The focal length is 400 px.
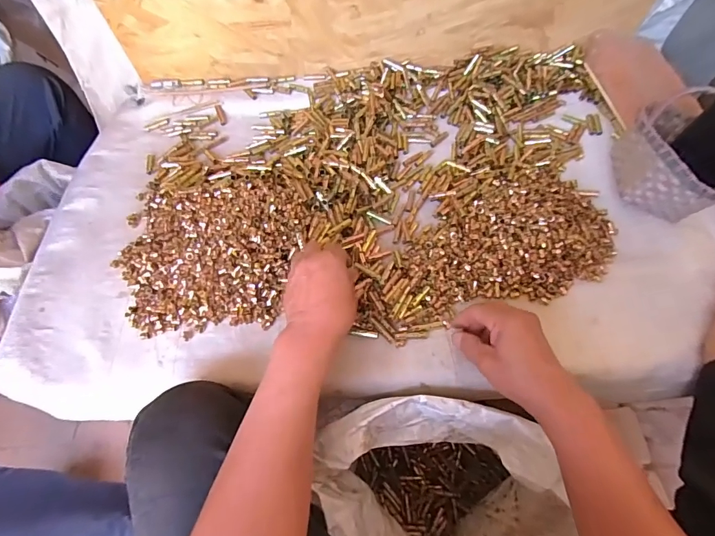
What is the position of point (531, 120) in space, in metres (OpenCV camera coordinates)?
(0.298, -0.253, 0.673)

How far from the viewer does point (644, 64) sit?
0.656 metres

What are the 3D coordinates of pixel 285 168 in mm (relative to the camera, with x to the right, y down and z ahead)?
(-112, -157, 625)

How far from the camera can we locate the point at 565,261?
20.57 inches

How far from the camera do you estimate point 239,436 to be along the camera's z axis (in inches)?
14.26

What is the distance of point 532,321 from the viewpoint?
426 millimetres

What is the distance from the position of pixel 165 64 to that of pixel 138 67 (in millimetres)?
57

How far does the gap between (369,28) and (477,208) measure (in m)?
0.374

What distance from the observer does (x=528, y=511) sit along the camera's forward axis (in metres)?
0.608

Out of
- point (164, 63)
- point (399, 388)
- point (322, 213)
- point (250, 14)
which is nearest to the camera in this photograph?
point (399, 388)

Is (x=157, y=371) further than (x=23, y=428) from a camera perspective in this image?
No

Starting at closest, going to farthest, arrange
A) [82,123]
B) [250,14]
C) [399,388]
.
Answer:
1. [399,388]
2. [250,14]
3. [82,123]

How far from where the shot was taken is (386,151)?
648mm

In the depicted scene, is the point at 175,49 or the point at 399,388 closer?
the point at 399,388

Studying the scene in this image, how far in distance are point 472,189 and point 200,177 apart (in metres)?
0.420

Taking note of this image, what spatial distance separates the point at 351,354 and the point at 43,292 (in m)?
0.434

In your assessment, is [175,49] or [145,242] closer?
[145,242]

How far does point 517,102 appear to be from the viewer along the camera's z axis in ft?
2.266

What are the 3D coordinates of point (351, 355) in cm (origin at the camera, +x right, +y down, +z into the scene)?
(-0.8, 10.6, 49.6)

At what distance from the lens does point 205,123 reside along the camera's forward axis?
2.371ft

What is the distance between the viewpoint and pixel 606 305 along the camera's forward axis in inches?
20.19

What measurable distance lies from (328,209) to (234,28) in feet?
1.202

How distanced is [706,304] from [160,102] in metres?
0.917
